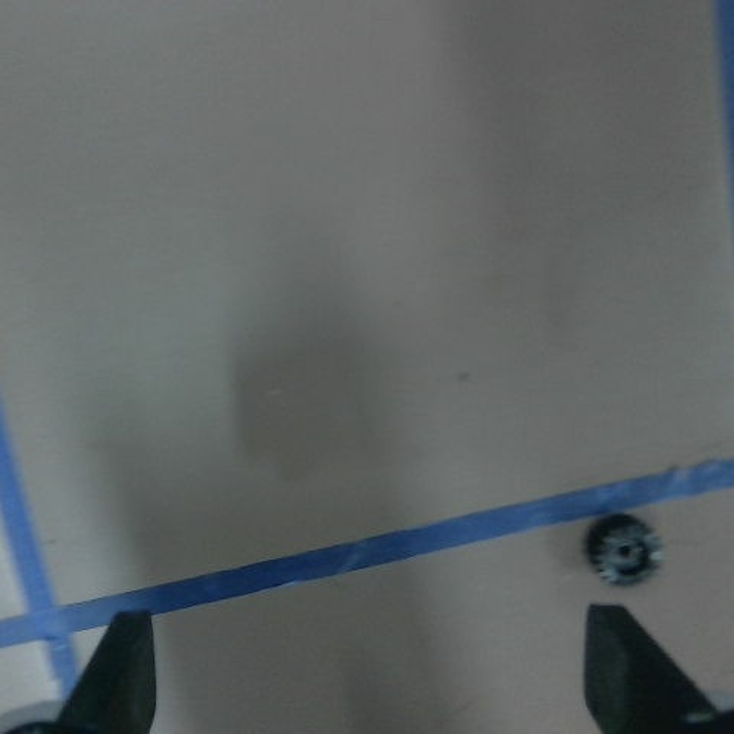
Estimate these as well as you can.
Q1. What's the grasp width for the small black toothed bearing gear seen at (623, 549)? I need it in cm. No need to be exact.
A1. 2

